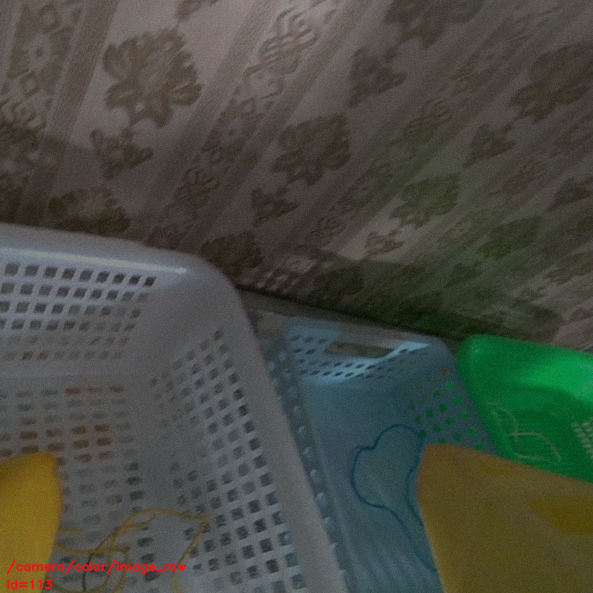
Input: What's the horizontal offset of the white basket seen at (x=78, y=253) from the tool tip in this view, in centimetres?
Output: 8.9 cm left
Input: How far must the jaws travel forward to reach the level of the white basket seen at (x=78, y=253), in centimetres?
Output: ~18.8 cm
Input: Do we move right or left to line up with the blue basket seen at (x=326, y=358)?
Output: right
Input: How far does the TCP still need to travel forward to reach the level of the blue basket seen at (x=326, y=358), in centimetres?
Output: ~29.0 cm
